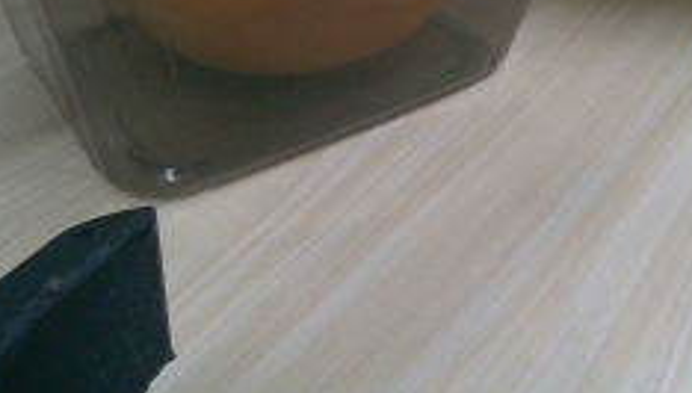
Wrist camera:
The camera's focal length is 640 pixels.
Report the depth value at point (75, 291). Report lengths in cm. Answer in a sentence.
It's about 7.2 cm away.
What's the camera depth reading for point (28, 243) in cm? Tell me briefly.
Somewhere near 22.3 cm.
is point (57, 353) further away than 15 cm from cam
no
